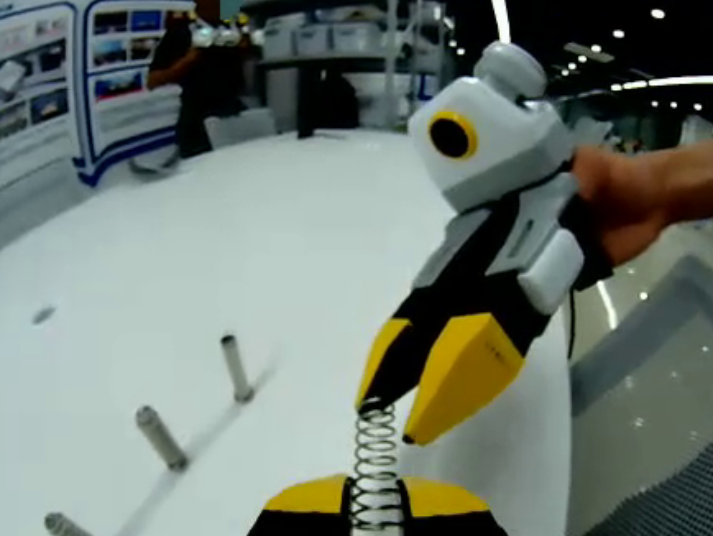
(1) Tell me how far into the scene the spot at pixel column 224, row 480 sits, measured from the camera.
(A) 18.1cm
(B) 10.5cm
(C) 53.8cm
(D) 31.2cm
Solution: A
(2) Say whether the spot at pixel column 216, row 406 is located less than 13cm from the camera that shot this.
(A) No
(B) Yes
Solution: A
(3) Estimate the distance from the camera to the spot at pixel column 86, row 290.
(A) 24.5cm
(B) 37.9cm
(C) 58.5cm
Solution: B
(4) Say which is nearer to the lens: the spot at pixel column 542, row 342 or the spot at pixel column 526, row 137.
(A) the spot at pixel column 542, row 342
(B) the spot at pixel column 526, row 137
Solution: B
